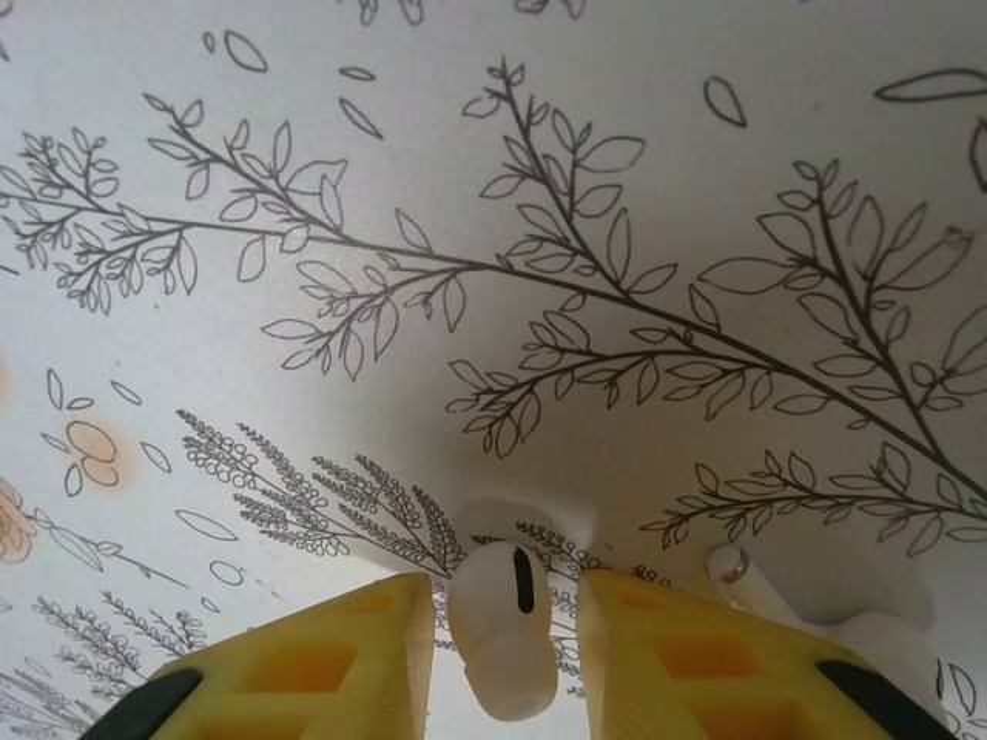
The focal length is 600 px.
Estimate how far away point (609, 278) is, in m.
0.068
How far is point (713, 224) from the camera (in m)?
0.063
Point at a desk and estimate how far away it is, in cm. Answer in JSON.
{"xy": [463, 185], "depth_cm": 6.7}
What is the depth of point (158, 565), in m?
0.112
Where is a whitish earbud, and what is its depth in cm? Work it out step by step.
Location: (506, 635)
Endpoints: (452, 637), (549, 627)
Size in pixels = √((549 − 452)² + (637 − 627)²) = 98 px
Actual size ≈ 1.5 cm
Depth = focal length × actual size / size in pixels = 600 × 1.5 / 98 = 9.2 cm
